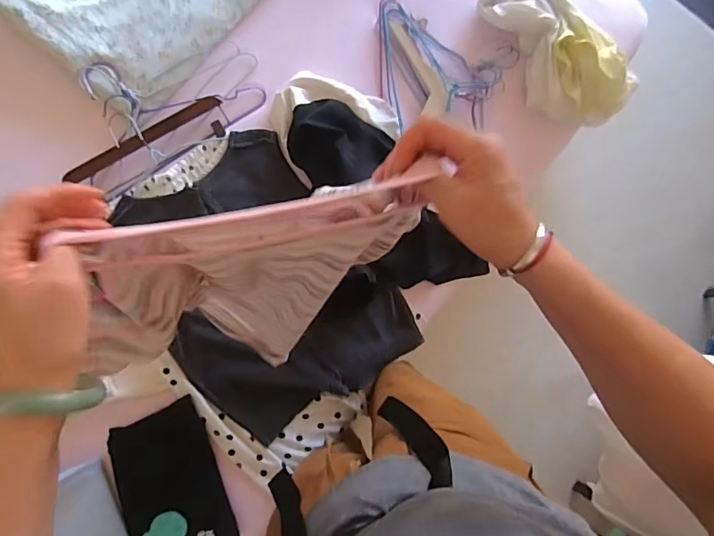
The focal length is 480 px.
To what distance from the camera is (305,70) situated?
35.19 inches

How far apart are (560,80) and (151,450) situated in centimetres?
98.7

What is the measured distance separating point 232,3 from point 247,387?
70.6 centimetres

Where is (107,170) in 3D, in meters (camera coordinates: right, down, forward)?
(-0.445, -0.173, 0.823)

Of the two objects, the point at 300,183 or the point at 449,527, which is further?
the point at 300,183

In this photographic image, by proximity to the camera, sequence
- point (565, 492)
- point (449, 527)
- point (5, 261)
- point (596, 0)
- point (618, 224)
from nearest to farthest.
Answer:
point (5, 261) < point (449, 527) < point (596, 0) < point (565, 492) < point (618, 224)

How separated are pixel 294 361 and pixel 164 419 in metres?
0.240

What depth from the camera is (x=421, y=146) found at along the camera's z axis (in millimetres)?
337

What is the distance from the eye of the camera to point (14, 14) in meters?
0.782

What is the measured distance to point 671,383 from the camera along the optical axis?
332 millimetres

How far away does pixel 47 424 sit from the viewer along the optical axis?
0.870ft

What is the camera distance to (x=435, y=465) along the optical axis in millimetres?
444

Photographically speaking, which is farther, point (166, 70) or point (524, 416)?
point (524, 416)

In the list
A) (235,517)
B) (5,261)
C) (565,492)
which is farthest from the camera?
(565,492)

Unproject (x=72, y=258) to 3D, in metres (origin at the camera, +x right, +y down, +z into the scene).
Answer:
(-0.173, -0.006, 0.280)

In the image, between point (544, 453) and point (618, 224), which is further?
point (618, 224)

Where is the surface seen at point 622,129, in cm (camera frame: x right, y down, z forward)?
(81.3, -43.0, 152.8)

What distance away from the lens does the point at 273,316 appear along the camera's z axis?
2.128ft

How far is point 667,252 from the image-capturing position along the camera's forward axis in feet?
5.002

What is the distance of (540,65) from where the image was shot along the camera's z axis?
0.936 m

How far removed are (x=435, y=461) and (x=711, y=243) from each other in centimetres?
141.4

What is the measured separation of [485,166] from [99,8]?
32.90 inches

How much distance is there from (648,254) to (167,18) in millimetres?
1489
